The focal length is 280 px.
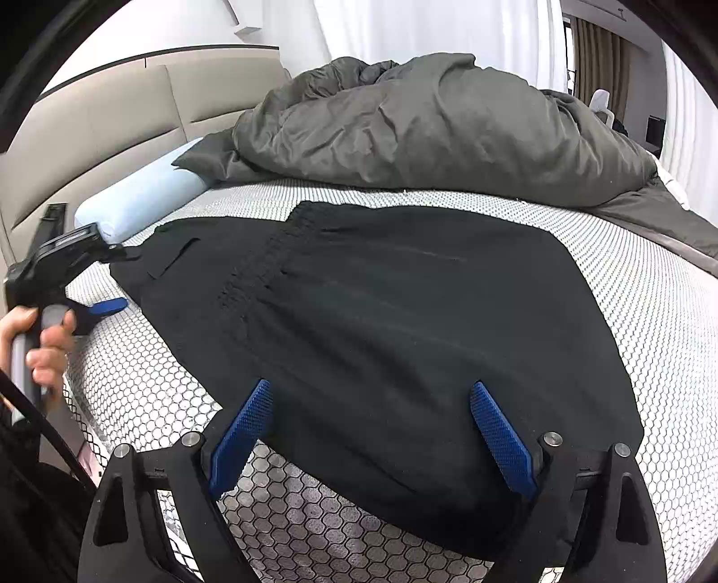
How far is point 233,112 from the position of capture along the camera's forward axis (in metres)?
1.01

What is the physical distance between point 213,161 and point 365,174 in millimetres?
476

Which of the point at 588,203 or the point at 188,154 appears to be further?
the point at 188,154

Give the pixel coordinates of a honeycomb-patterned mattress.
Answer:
(651,323)

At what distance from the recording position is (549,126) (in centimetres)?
32.6

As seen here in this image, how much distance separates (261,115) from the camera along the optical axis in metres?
0.54

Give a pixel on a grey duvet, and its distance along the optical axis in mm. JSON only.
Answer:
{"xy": [426, 126], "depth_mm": 398}

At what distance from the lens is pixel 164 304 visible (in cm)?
26.3

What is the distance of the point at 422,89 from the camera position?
1.275 feet

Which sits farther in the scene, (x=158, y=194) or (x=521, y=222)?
(x=158, y=194)

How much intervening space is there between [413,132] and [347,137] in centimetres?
14.0

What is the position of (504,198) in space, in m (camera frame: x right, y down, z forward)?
(0.235, -0.191, 0.416)

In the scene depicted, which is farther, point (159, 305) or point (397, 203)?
point (397, 203)

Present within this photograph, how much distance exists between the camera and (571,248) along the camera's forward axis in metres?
0.29

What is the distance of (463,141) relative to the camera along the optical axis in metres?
0.39

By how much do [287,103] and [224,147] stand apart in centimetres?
22.0

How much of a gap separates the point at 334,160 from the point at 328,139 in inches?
2.29

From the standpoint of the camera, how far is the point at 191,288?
0.903 ft

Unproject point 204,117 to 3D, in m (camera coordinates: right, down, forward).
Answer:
(-0.771, -0.883, 0.875)
